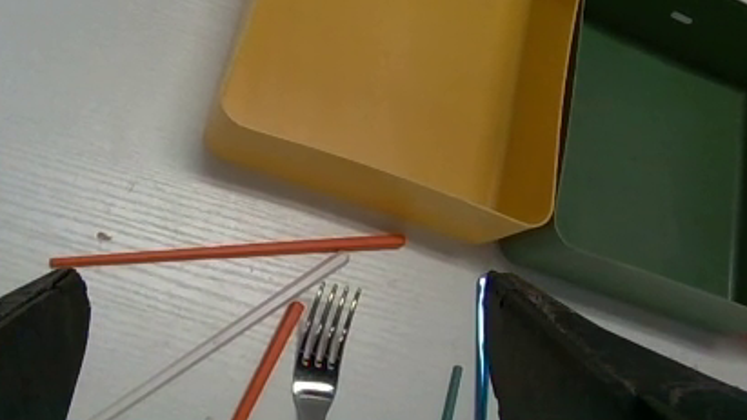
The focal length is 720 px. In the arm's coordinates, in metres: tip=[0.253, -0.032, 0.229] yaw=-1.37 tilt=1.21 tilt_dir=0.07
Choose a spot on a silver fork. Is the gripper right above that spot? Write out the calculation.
Silver fork: pixel (328, 322)
Going straight down, the gripper lands at: (150, 366)
Error right in the picture: about 0.091 m
Error up in the picture: about 0.026 m
Picture right, in the arm's axes = (cos(yaw), sin(yaw)) = (cos(-1.37), sin(-1.37)) = (0.199, -0.980)
Picture up, in the arm's axes = (-sin(yaw), cos(yaw)) = (0.980, 0.199)
Move = error right * picture right + error up * picture up = 0.091 * (0.199, -0.980) + 0.026 * (0.980, 0.199) = (0.044, -0.084) m
Target = tip + move = (0.253, -0.032) + (0.044, -0.084) = (0.297, -0.116) m
Length of the move = sqrt(0.044^2 + (-0.084)^2) = 0.095 m
Lined up (within 0.02 m)? 0.095 >= 0.02, so no
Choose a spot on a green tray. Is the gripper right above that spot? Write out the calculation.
Green tray: pixel (687, 200)
Going straight down, the gripper lands at: (150, 366)
Error right in the picture: about 0.345 m
Error up in the picture: about 0.119 m
Picture right, in the arm's axes = (cos(yaw), sin(yaw)) = (cos(-1.37), sin(-1.37)) = (0.199, -0.980)
Picture up, in the arm's axes = (-sin(yaw), cos(yaw)) = (0.980, 0.199)
Move = error right * picture right + error up * picture up = 0.345 * (0.199, -0.980) + 0.119 * (0.980, 0.199) = (0.185, -0.314) m
Target = tip + move = (0.253, -0.032) + (0.185, -0.314) = (0.438, -0.346) m
Length of the move = sqrt(0.185^2 + (-0.314)^2) = 0.364 m
Lined up (within 0.02 m)? 0.364 >= 0.02, so no
